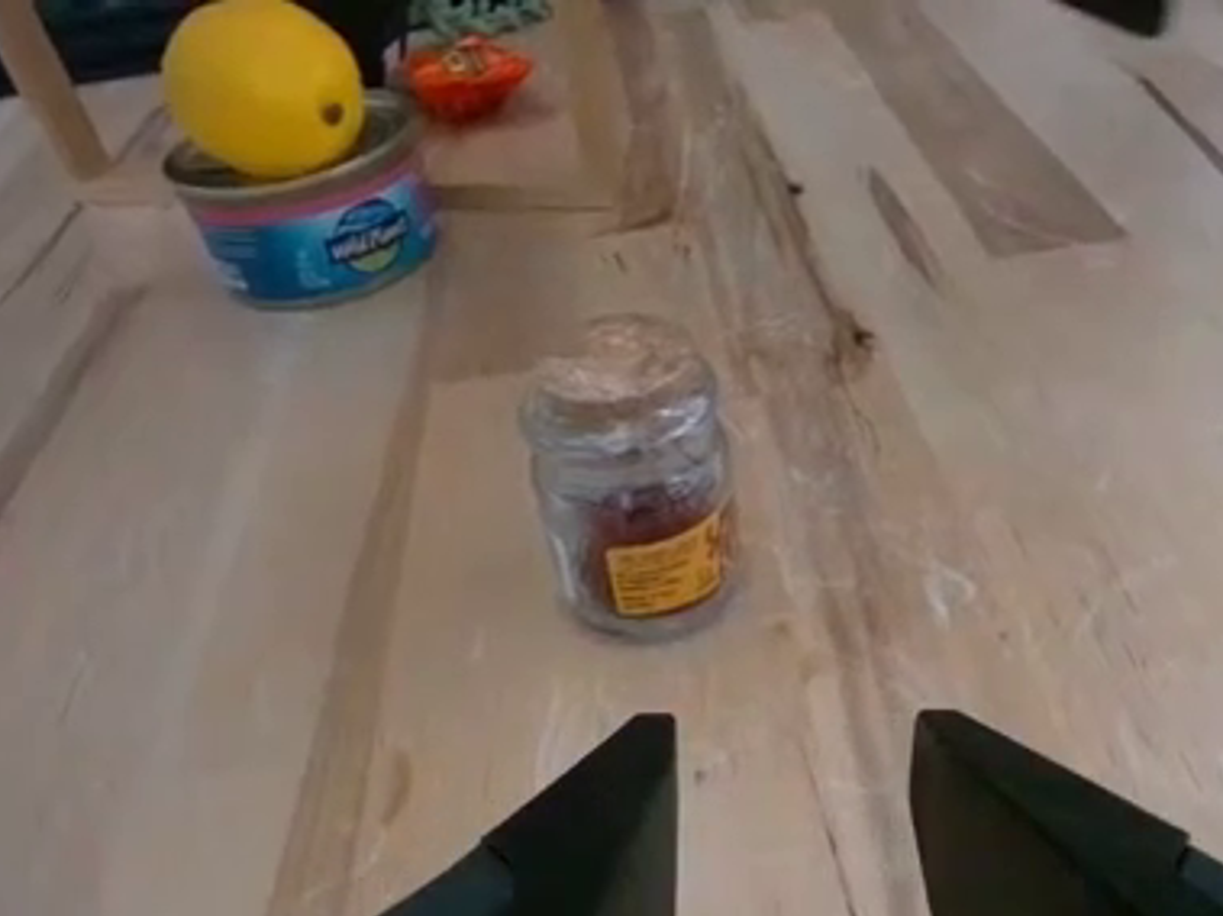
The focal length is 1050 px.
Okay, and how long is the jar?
About 6.7cm.
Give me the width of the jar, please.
About 3.9cm.
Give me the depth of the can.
About 33.6cm.
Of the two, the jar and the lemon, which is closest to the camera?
The jar.
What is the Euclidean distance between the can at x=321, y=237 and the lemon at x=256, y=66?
About 5.2cm.
